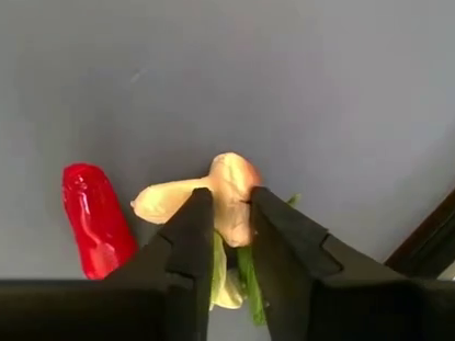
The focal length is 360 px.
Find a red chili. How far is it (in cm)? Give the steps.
Pixel: (106, 243)
Edges: (71, 226), (120, 211)
Apparent size = sqrt((120 - 71)**2 + (226 - 211)**2) = 51 px
True size ~ 1.4 cm
Depth = focal length * true size / apparent size = 360 * 1.4 / 51 = 9.9 cm
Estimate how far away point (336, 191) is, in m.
0.122
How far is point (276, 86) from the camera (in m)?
0.105
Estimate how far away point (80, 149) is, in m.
0.101
